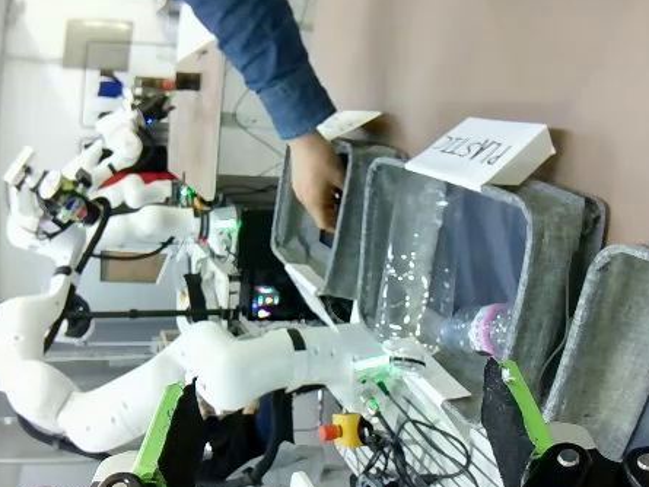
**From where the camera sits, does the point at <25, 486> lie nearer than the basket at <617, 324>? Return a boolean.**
false

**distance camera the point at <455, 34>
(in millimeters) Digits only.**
629

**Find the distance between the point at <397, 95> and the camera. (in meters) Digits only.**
0.762

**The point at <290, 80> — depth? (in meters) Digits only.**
0.658

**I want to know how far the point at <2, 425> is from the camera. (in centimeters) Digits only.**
365.5

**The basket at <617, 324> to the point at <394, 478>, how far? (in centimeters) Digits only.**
73.4

